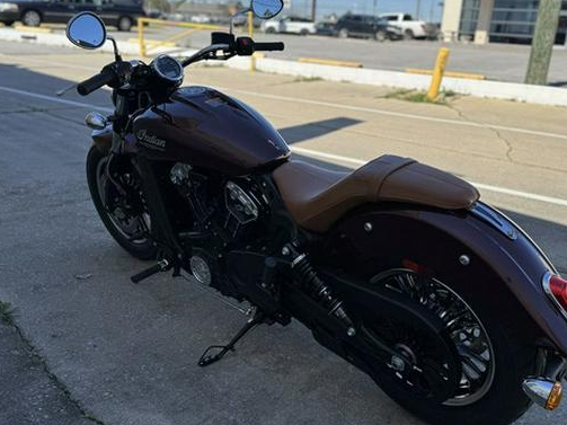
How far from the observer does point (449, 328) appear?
2.14 m

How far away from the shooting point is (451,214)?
2.01 meters

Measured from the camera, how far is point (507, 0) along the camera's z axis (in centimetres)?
3345

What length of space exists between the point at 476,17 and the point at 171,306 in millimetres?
37337

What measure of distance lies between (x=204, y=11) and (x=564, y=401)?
62.3 m

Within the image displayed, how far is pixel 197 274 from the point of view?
9.43 ft

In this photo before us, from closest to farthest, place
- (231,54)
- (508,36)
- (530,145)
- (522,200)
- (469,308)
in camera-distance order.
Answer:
(469,308) < (231,54) < (522,200) < (530,145) < (508,36)

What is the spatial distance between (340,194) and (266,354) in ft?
3.52

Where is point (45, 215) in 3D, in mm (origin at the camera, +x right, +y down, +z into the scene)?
(-1874, 25, 4486)

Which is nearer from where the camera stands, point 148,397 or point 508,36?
point 148,397

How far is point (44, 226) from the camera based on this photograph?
429cm

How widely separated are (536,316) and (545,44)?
432 inches

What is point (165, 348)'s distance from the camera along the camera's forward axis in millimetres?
2876

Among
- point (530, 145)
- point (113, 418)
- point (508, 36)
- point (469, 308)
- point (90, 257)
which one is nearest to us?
point (469, 308)

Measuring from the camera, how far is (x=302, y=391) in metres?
2.56

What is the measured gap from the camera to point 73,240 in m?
4.06

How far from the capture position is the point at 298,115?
912cm

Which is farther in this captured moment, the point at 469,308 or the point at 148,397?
the point at 148,397

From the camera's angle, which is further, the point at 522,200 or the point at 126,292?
the point at 522,200

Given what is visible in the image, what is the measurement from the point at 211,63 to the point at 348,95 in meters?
5.98

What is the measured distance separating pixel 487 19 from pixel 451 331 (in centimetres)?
3691

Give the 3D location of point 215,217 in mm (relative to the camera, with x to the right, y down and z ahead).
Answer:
(-331, 22, 2734)

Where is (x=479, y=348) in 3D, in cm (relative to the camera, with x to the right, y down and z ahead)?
(78, 54, 213)
